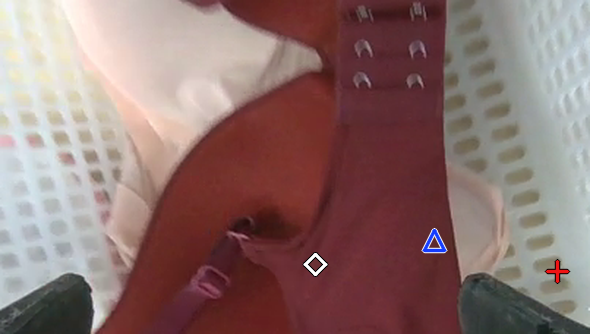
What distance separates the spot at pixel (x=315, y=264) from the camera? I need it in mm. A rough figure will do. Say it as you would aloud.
two hundred twenty-nine millimetres

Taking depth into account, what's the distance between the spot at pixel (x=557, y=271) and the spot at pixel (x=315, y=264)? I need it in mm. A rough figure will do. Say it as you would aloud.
ninety-seven millimetres

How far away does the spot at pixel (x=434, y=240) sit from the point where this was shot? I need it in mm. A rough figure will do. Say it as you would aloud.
two hundred twenty millimetres

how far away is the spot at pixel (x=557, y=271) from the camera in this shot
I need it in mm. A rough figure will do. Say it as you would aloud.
two hundred forty-seven millimetres

